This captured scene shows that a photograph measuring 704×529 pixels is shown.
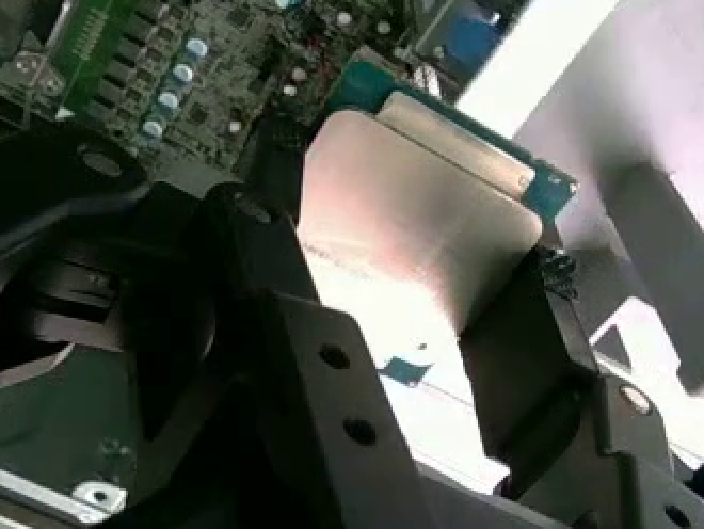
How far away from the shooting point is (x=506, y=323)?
5.63 inches

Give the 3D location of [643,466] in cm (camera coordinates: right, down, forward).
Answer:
(3.4, 2.4, 9.9)

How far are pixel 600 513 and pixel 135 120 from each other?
30.4cm

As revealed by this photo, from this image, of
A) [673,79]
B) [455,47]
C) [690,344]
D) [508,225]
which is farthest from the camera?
[673,79]

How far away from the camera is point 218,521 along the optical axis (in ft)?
0.24

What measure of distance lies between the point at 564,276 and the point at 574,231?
0.27m

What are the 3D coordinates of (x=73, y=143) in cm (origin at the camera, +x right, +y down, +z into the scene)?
(-3.5, -1.5, 10.5)

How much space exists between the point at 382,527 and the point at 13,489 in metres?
0.23

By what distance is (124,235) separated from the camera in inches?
4.07

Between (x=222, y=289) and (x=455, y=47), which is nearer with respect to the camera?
(x=222, y=289)

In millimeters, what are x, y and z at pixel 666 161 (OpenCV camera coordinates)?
(142, -47, 386)

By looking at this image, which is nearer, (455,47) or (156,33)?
(455,47)

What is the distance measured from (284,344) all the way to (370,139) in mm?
60

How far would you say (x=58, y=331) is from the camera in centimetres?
10.3

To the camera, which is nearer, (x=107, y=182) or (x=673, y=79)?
(x=107, y=182)

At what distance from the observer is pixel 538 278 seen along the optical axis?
0.459 feet

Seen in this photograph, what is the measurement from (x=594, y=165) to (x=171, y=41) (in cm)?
19.3

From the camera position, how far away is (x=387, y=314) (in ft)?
0.50

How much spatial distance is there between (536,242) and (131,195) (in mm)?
72

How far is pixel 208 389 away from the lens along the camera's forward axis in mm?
93

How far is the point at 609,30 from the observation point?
35.6cm

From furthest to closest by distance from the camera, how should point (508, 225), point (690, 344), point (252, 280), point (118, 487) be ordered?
1. point (690, 344)
2. point (118, 487)
3. point (508, 225)
4. point (252, 280)

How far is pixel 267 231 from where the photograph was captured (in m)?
0.11
